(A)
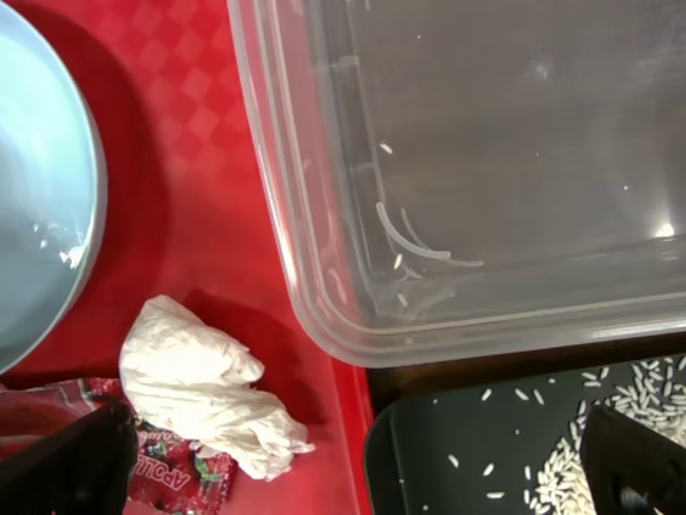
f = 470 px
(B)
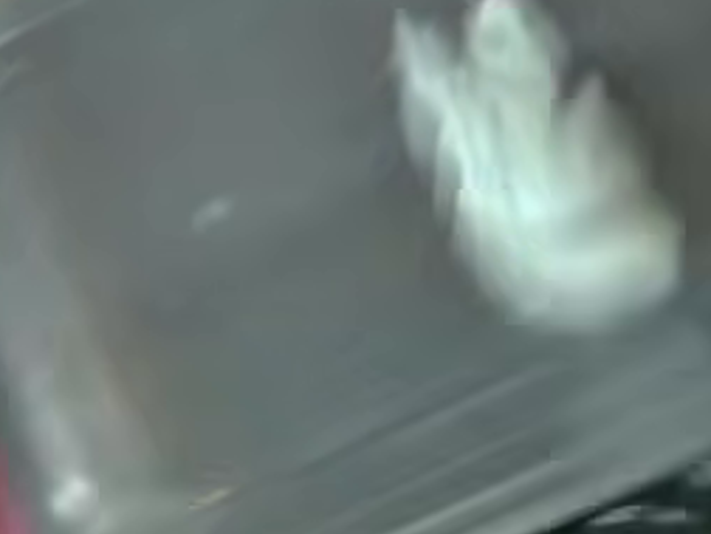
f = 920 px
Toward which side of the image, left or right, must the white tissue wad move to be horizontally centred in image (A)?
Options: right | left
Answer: right
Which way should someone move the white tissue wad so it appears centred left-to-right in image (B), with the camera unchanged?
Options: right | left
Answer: left
